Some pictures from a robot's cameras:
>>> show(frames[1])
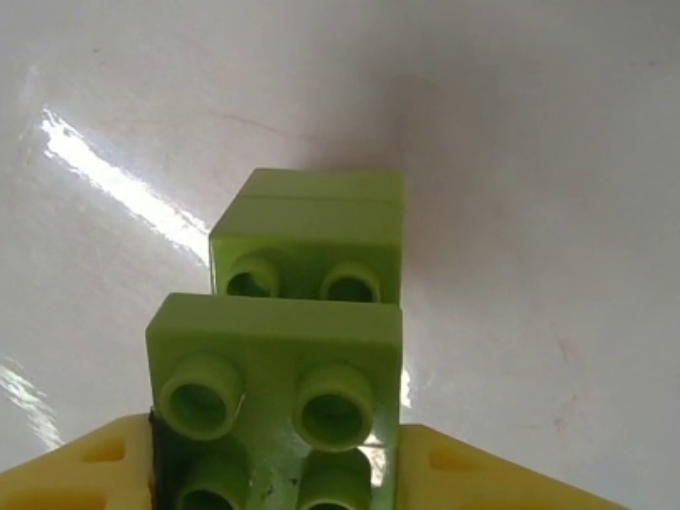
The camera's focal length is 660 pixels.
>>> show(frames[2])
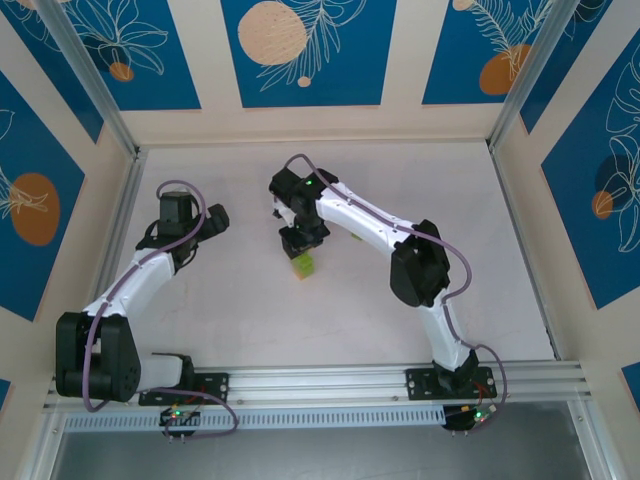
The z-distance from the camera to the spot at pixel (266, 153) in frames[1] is 7.0 in.
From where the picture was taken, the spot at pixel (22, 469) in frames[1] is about 2.9 in away.
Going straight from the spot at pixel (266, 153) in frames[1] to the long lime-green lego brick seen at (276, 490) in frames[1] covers 4.3 in.
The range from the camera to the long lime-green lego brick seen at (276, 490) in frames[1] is 3.4 in.
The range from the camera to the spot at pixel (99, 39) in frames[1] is 6.7 in.
